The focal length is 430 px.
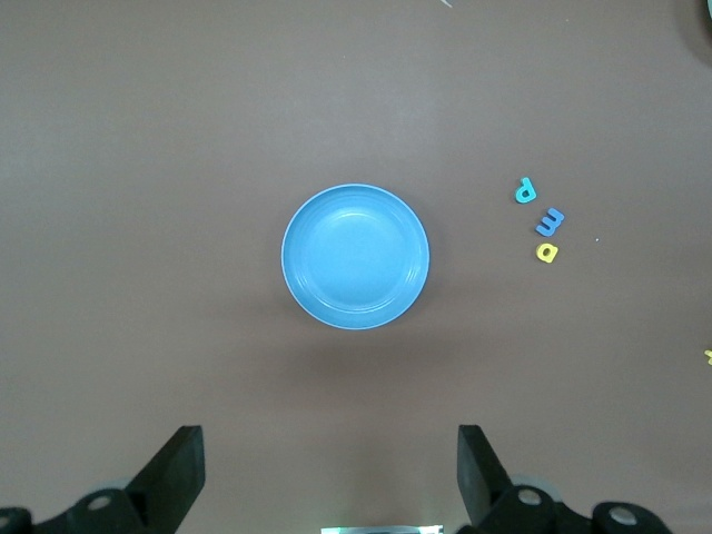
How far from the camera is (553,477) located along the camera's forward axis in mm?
659

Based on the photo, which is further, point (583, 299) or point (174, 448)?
point (583, 299)

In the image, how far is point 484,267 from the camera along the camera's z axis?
1.980ft

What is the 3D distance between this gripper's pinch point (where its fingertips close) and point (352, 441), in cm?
52.8

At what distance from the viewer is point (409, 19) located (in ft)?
1.797

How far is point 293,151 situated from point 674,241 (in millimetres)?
540

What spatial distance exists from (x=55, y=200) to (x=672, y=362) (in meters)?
0.912

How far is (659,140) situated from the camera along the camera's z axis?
56.9cm

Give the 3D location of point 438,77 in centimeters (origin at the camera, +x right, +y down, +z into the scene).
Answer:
(10.4, -25.4, 56.0)

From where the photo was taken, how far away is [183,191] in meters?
0.591

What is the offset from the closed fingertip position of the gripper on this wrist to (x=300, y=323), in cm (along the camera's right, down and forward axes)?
(-7.4, 1.2, 45.8)

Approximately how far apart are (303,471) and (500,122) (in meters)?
0.583

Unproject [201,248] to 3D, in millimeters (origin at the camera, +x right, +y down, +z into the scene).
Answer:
(-222, -33, 605)

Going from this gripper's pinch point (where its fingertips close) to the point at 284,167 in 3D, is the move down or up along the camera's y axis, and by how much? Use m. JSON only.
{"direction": "up", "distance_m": 0.204}

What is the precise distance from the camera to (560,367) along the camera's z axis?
0.628 metres

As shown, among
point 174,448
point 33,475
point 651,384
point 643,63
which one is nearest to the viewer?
point 174,448

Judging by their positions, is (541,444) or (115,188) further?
(541,444)

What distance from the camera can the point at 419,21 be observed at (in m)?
0.548

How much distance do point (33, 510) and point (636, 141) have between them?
105.3cm

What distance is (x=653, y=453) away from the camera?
2.131ft

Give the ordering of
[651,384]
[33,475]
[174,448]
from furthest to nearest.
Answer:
[33,475], [651,384], [174,448]

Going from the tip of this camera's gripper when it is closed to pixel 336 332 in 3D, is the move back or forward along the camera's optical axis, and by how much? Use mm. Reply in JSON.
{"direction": "forward", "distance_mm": 459}

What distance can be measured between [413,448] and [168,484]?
0.588 metres

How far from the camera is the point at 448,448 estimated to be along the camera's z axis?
0.654 m

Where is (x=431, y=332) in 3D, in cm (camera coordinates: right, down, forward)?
(10.3, 8.7, 62.2)

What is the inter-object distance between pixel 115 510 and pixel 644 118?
686 millimetres

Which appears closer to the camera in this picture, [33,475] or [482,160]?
[482,160]
